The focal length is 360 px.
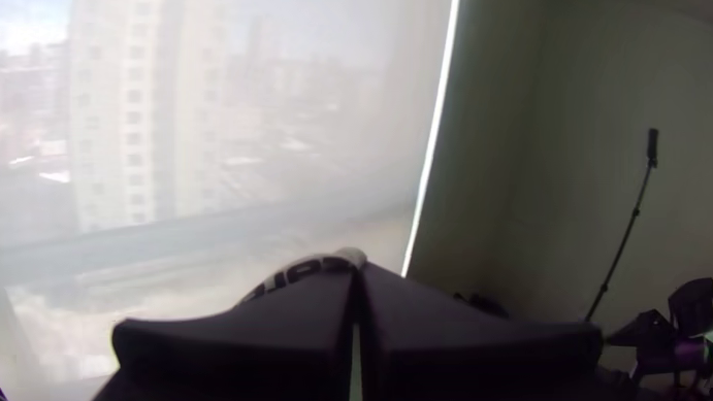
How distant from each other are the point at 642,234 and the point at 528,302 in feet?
2.682

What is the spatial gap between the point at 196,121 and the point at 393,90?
1.825 feet

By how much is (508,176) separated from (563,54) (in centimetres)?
73.1

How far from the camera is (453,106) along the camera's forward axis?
1245 mm

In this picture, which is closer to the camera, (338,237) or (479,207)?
(338,237)

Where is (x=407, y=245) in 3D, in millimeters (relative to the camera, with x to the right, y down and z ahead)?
(182, 165, 1275)

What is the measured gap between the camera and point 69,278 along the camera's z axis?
559mm

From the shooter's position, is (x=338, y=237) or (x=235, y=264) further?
(x=338, y=237)

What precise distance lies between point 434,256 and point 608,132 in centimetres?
106.9

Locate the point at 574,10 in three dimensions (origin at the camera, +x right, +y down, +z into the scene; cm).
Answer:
(112.4, -95.2, 138.1)

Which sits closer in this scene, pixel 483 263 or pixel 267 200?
pixel 267 200

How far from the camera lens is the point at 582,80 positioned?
1.461 meters

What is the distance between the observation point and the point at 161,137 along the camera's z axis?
625 mm

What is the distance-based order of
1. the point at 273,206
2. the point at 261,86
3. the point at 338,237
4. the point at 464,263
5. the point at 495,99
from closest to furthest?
the point at 261,86 < the point at 273,206 < the point at 338,237 < the point at 495,99 < the point at 464,263

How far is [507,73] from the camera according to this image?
56.68 inches

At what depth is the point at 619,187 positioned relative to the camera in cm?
141.9

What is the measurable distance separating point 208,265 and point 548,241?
1.726 meters

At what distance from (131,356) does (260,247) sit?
86.8 centimetres

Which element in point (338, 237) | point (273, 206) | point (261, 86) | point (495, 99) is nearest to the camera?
point (261, 86)

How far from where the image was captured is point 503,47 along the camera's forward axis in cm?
135.7

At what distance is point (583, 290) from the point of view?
1636 mm

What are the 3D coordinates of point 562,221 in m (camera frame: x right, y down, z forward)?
(1.110, 0.126, 1.690)

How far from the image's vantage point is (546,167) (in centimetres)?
171.4
